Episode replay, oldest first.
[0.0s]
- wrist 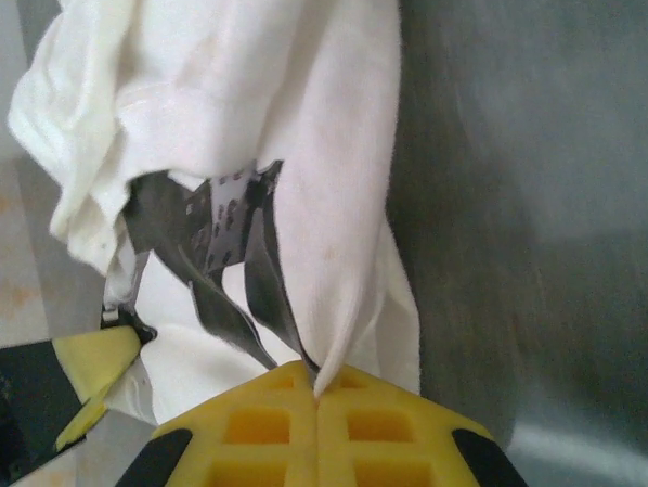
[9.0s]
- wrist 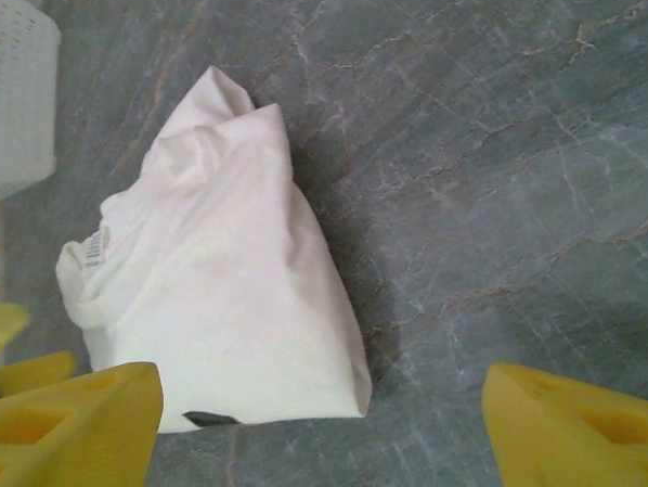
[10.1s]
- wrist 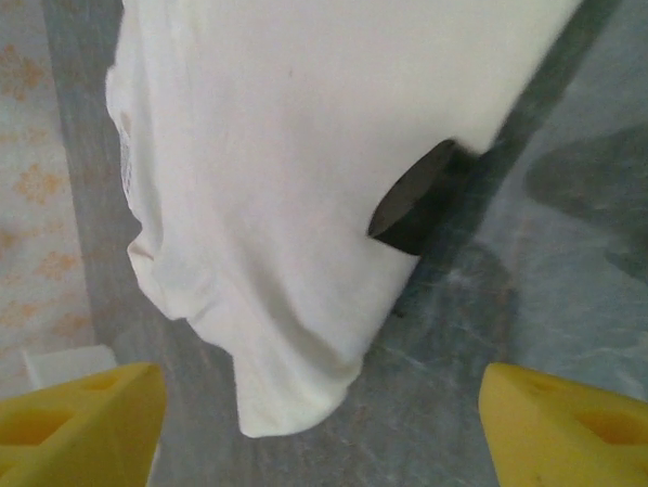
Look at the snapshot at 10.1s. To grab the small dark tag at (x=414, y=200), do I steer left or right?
Right

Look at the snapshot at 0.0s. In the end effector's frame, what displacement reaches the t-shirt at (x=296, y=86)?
Left by 7 millimeters, up by 57 millimeters, forward by 41 millimeters

